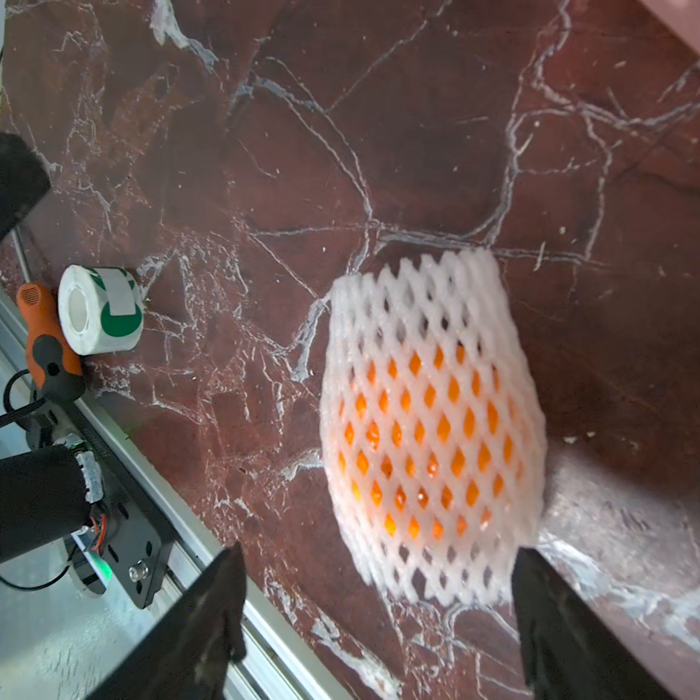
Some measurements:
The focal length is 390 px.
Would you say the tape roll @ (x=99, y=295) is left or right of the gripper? left
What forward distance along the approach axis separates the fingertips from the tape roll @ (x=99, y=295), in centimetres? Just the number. 16.4
